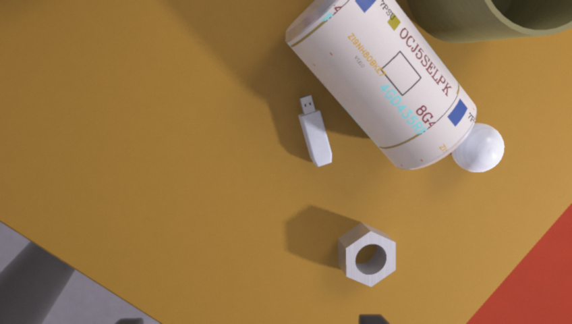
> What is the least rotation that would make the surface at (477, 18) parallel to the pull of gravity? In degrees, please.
about 0°
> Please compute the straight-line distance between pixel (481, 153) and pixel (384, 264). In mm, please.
about 107 millimetres
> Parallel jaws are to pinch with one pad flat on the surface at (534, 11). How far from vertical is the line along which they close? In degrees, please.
about 90°
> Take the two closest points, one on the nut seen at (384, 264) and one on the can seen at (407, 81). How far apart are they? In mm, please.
about 52 millimetres
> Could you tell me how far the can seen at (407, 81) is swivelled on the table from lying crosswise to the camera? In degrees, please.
about 47°
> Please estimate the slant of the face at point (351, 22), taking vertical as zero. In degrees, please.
about 82°
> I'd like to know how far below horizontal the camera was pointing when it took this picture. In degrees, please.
about 74°
